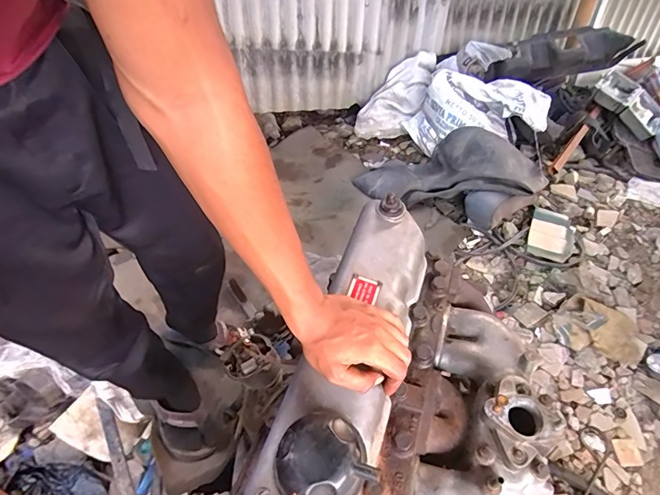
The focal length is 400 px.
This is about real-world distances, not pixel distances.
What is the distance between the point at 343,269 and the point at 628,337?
1.04 meters

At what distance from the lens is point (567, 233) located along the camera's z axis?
4.468 feet

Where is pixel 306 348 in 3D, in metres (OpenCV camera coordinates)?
(-0.023, 0.107, 0.420)

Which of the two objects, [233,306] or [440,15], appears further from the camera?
[440,15]

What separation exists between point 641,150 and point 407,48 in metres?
1.14

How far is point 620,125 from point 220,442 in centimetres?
197.0

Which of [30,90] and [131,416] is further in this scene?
[131,416]

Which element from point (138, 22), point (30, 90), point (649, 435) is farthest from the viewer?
point (649, 435)

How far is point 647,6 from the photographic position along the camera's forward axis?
77.39 inches

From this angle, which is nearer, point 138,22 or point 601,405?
point 138,22

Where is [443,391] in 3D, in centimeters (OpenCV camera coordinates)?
(15.4, 19.2, 51.7)

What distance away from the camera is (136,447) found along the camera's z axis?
1010 mm

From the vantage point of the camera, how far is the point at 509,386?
1.427ft

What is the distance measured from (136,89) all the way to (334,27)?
169.4cm

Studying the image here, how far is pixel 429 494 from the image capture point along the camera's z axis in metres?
0.44

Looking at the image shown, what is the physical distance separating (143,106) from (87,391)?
102.7 centimetres

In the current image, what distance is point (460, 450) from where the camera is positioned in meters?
0.48

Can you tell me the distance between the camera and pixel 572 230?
139.0 centimetres

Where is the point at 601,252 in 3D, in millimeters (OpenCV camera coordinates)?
(966, 17, 1317)

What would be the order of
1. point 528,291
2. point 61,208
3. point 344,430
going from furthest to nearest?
point 528,291
point 61,208
point 344,430

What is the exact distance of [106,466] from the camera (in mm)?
991

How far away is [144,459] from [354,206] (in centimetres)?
100.9

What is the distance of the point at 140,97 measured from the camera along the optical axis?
0.26 meters
